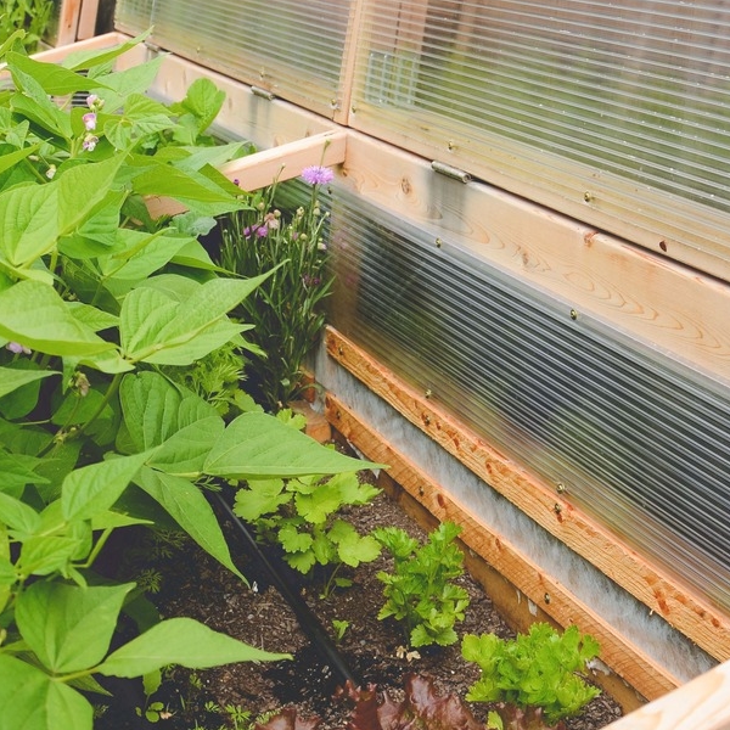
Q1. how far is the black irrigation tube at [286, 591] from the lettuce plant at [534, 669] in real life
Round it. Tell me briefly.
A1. Close to 0.3 metres.

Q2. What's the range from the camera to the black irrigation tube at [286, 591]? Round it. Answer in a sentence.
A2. It's about 1.8 metres away.

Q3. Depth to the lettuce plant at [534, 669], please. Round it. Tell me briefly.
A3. 1.6 metres, roughly.

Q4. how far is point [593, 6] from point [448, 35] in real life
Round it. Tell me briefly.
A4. 0.4 metres

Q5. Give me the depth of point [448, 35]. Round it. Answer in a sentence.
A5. I'd say 2.1 metres.

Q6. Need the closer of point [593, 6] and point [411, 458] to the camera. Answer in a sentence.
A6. Point [593, 6] is nearer the lens.

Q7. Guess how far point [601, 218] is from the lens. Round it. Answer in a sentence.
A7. That's 1.8 metres.

